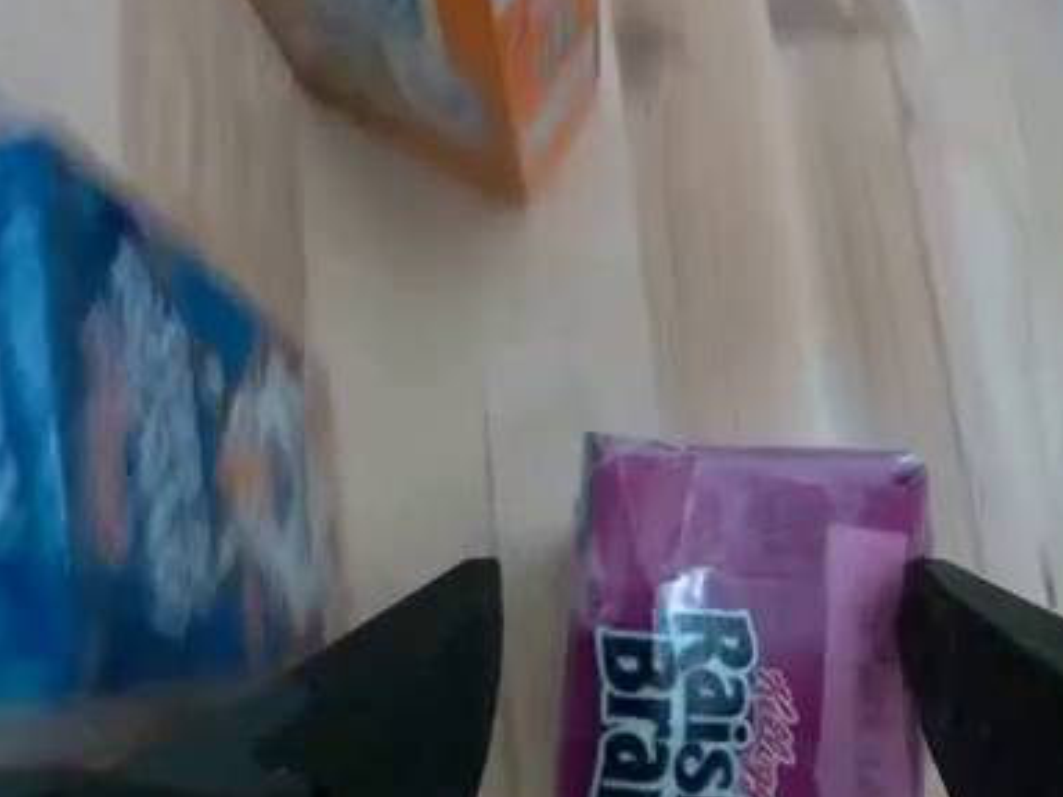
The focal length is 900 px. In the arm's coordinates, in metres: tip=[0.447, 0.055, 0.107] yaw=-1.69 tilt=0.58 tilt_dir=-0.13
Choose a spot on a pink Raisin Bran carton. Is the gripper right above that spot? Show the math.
Pink Raisin Bran carton: at (740, 773)
Spot straight below the gripper: (702, 598)
Gap right in the picture ≈ 0.003 m
Gap up in the picture ≈ -0.020 m
Picture right, in the arm's axes = (cos(yaw), sin(yaw)) = (cos(-1.69), sin(-1.69)) = (-0.119, -0.993)
Picture up, in the arm's axes = (-sin(yaw), cos(yaw)) = (0.993, -0.119)
Move = gap right · picture right + gap up · picture up = 0.003 · (-0.119, -0.993) + (-0.020) · (0.993, -0.119) = (-0.020, -0.001) m
Target = tip + move = (0.447, 0.055) + (-0.020, -0.001) = (0.427, 0.054) m
Distance to move = √((-0.020)² + (-0.001)²) = 0.02002 m
Lined up (within 0.02 m)? 0.02002 ≥ 0.02, so no
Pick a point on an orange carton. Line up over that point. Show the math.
Orange carton: at (433, 31)
Spot straight below the gripper: (702, 598)
Gap right in the picture ≈ -0.045 m
Gap up in the picture ≈ 0.107 m
Picture right, in the arm's axes = (cos(yaw), sin(yaw)) = (cos(-1.69), sin(-1.69)) = (-0.119, -0.993)
Picture up, in the arm's axes = (-sin(yaw), cos(yaw)) = (0.993, -0.119)
Move = gap right · picture right + gap up · picture up = -0.045 · (-0.119, -0.993) + 0.107 · (0.993, -0.119) = (0.112, 0.032) m
Target = tip + move = (0.447, 0.055) + (0.112, 0.032) = (0.559, 0.087) m
Distance to move = √(0.112² + 0.032²) = 0.116 m
Lined up before the move (within 0.02 m)? 0.116 ≥ 0.02, so no
